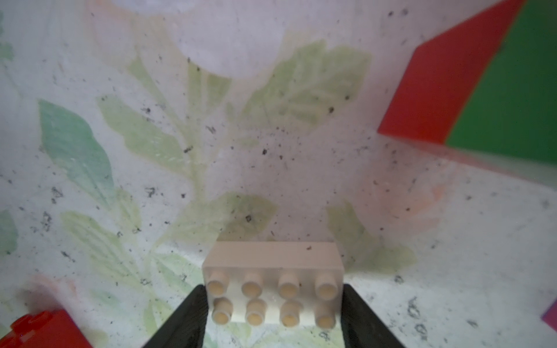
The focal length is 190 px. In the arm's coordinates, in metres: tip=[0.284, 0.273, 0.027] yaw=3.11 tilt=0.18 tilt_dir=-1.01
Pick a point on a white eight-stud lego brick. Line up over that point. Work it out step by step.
White eight-stud lego brick: pixel (273, 289)
Where the gripper would land: (274, 292)
Gap right in the image ≈ 0.000 m
Gap up in the image ≈ 0.007 m
Image right, in the arm's axes = (cos(yaw), sin(yaw)) = (cos(3.11), sin(3.11)) = (-1.000, 0.032)
Image up, in the arm's axes = (-sin(yaw), cos(yaw)) = (-0.032, -1.000)
Move = gap right * image right + gap up * image up = 0.000 * (-1.000, 0.032) + 0.007 * (-0.032, -1.000) = (0.000, -0.007) m
Target = tip + move = (0.284, 0.273) + (0.000, -0.007) = (0.284, 0.266) m
Length of the move = sqrt(0.000^2 + (-0.007)^2) = 0.007 m
Already lined up (within 0.02 m)? 0.007 < 0.02, so yes
